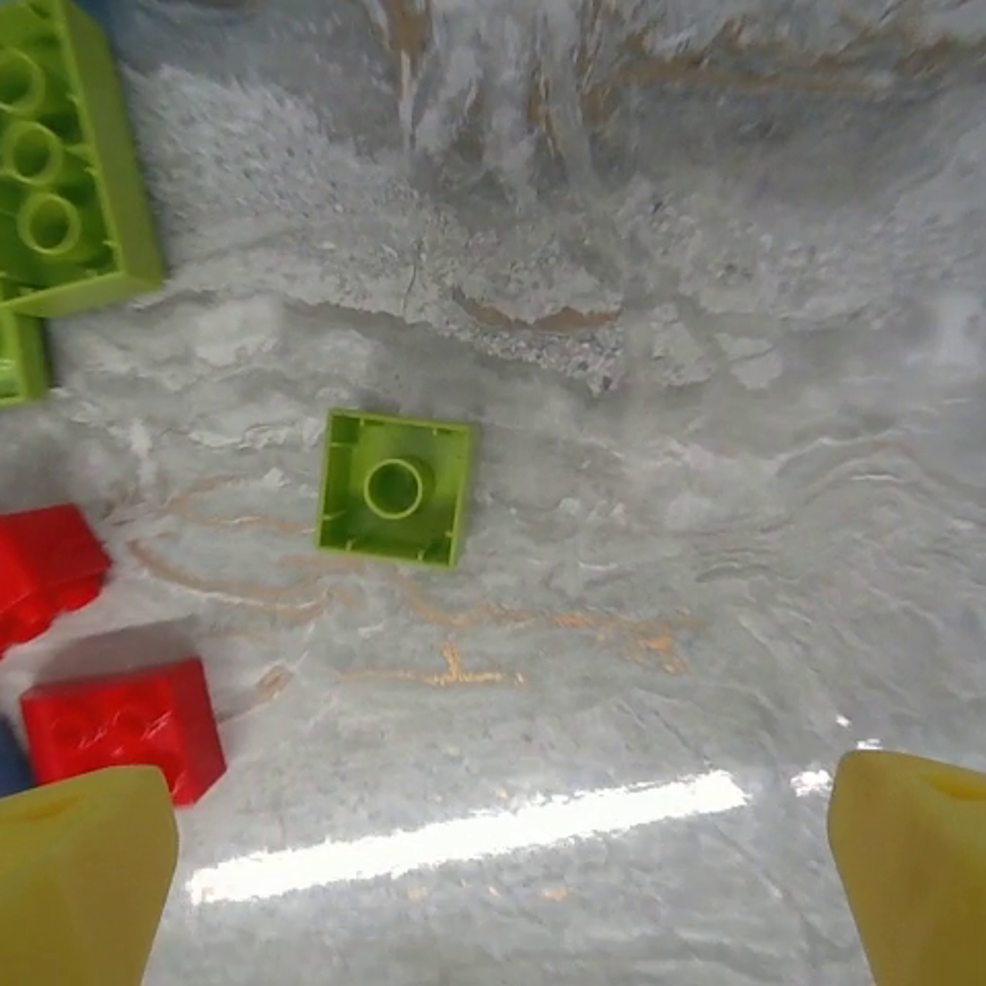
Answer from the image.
So if the arm pushes the gripper 6cm forward, do the fingertips end up past the green brick @ <25, 68> or not? Return JSON.
Answer:
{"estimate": false}
Retreating from the green brick @ <25, 68>: gripper down or up in the image? Return JSON.
Answer:
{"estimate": "down"}
Which direction must the green brick @ <25, 68> be moved, horizontally, to be centred in the photograph? Return JSON.
Answer:
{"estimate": "right"}
